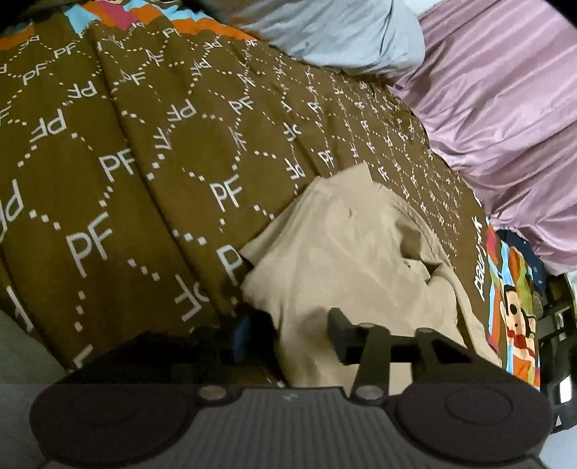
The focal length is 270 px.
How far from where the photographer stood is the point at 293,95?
39.0 centimetres

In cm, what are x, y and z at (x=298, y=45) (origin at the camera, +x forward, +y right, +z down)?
(46.9, 1.6, -45.4)

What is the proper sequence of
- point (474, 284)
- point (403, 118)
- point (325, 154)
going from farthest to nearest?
point (403, 118) > point (474, 284) > point (325, 154)

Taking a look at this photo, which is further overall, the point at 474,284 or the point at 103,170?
the point at 474,284

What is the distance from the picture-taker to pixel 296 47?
0.473 metres

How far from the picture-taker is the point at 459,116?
845 mm

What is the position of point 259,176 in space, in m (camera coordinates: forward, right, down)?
(0.241, -0.029, -0.068)

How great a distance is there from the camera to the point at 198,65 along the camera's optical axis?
290 millimetres

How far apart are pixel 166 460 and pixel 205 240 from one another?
0.150 meters

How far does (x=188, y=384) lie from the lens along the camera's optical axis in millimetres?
61

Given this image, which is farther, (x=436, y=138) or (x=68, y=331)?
(x=436, y=138)

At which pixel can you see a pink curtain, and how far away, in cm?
(504,126), 75.2 cm

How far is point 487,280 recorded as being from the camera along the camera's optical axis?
0.638 metres

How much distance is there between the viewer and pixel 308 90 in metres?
0.439

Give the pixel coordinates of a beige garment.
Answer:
[352, 259]

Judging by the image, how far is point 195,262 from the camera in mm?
162

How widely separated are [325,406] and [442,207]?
676 millimetres

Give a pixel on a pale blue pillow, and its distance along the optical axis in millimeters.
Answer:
(342, 32), 479 millimeters

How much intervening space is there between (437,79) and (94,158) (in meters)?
1.278

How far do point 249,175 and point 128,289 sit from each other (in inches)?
5.84
